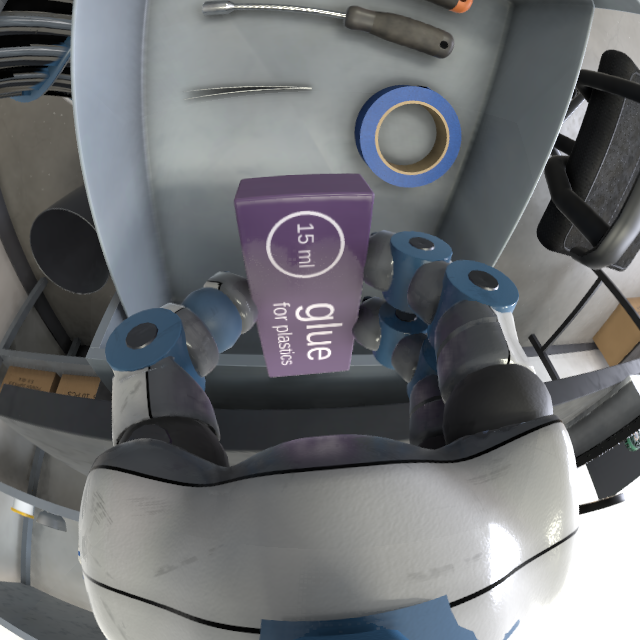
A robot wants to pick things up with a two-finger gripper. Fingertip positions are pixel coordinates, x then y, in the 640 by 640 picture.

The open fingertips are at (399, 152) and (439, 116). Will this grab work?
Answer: No

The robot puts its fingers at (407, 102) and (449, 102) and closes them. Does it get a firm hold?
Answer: No

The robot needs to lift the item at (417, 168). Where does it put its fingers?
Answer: [[417, 116], [436, 84]]

